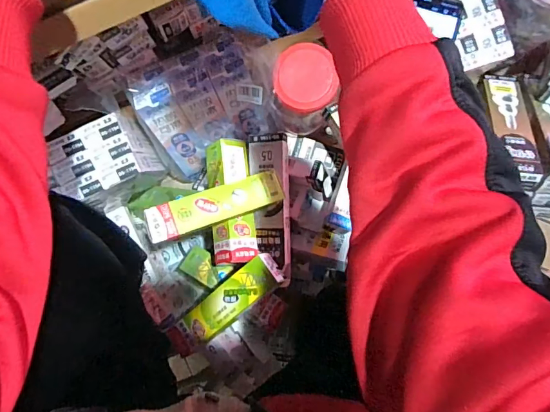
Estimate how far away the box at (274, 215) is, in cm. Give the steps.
Opposite edges: (279, 133), (284, 286)
True span ≈ 22.5 cm
Apparent span = √((284 - 279)² + (286 - 133)²) = 153 px
Focal length ≈ 420 px
Distance from the camera = focal length × true span / apparent span = 420 × 22.5 / 153 = 61.8 cm
